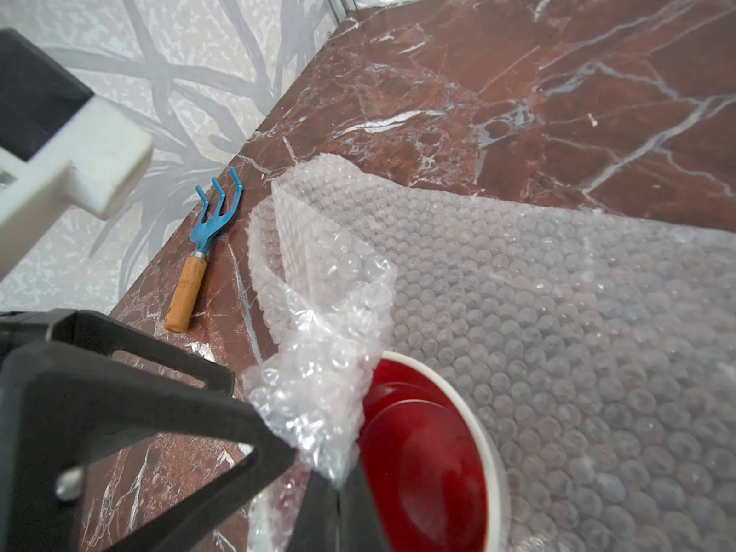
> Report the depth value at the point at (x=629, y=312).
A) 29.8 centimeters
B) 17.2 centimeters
B
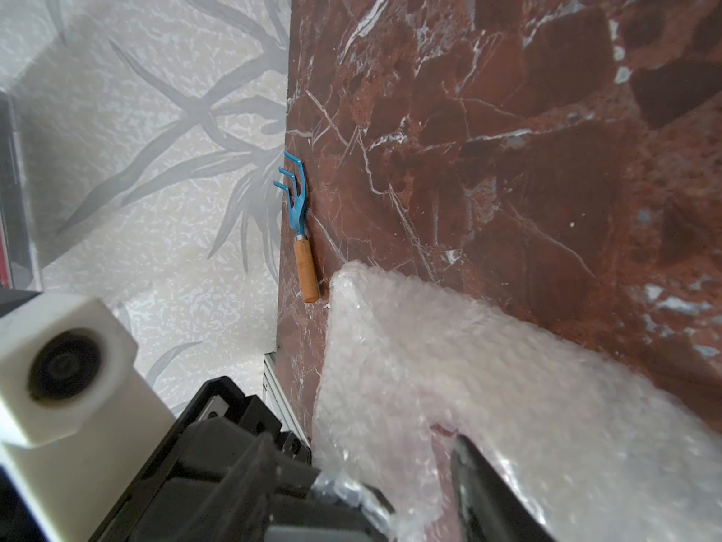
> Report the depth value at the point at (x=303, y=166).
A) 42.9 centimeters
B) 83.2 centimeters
A
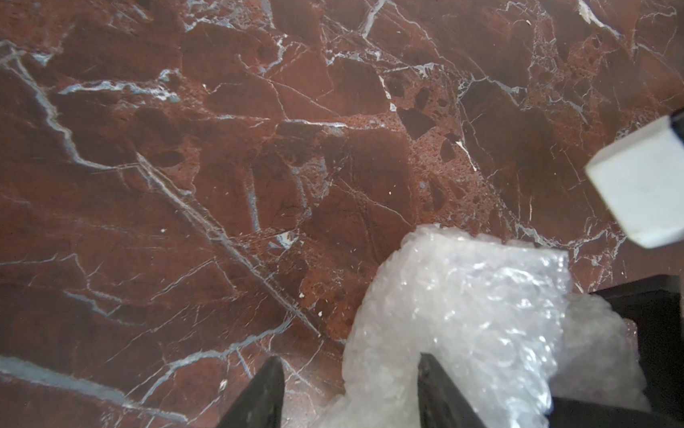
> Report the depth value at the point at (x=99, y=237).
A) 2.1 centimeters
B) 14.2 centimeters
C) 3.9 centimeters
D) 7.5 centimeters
B
